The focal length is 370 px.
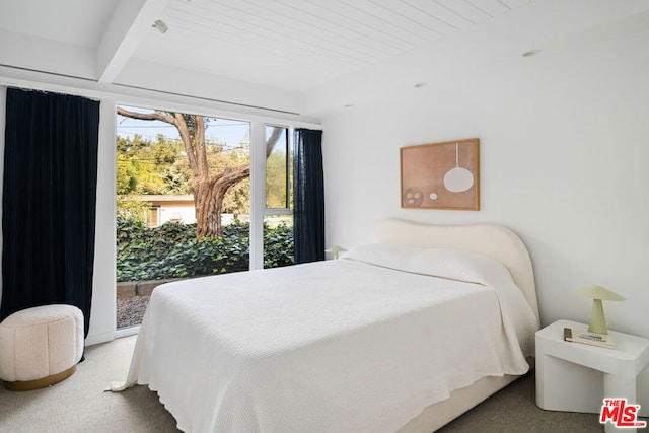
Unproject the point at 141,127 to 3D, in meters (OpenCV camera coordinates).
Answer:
(-1.90, -0.92, 3.84)

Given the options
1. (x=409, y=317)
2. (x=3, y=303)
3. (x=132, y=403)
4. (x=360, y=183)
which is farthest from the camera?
(x=360, y=183)

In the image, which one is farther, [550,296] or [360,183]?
[360,183]

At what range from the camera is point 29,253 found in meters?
2.79

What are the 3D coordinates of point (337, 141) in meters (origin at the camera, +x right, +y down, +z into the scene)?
(0.15, -0.88, 4.34)

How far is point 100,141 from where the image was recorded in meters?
3.16

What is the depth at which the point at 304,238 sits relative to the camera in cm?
432

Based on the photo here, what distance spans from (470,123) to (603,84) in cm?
92

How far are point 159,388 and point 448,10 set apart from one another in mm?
2867

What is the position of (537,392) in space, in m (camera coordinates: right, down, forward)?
(1.27, 1.05, 2.20)

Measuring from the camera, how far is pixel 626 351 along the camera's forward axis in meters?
1.95

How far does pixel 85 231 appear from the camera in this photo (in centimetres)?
299

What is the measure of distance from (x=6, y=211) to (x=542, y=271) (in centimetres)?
392

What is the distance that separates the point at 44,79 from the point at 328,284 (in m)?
2.70

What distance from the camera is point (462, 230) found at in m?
3.04

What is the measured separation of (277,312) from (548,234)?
6.54ft

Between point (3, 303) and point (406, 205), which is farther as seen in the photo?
point (406, 205)

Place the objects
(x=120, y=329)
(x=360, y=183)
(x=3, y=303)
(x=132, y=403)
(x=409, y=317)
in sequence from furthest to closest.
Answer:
(x=360, y=183), (x=120, y=329), (x=3, y=303), (x=132, y=403), (x=409, y=317)

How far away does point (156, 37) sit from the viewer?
2.81 metres

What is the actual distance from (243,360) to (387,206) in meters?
2.65

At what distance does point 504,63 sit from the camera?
278 cm

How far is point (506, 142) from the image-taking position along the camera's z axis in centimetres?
284

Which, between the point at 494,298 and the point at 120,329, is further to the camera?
the point at 120,329
